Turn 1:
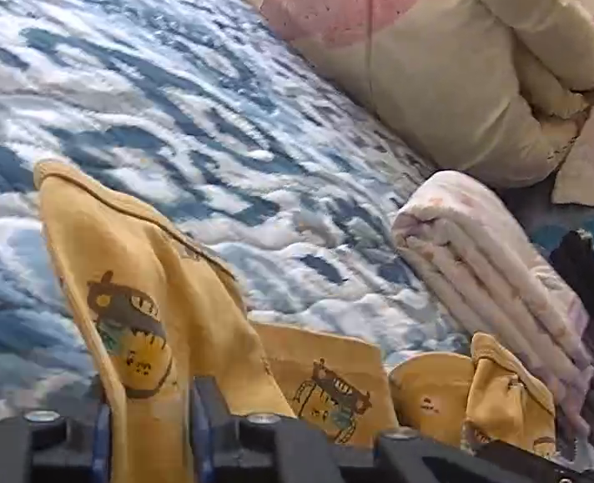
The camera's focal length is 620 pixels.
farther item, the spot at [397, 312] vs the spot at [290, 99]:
The spot at [290, 99]
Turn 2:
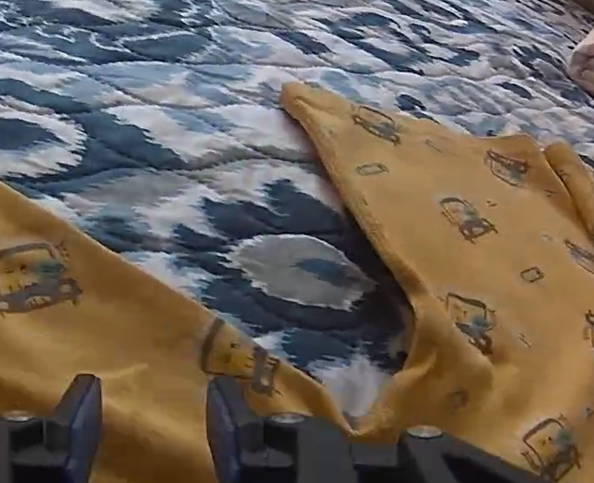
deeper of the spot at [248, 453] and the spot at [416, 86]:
The spot at [416, 86]
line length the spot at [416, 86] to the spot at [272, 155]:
16 cm
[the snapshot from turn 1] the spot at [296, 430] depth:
10 cm
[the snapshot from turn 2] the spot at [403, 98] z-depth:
39 cm
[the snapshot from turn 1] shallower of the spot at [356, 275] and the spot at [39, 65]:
The spot at [39, 65]
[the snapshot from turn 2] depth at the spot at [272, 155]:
29 cm
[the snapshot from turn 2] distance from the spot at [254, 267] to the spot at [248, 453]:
14 cm
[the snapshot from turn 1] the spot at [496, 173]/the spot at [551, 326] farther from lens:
The spot at [496, 173]
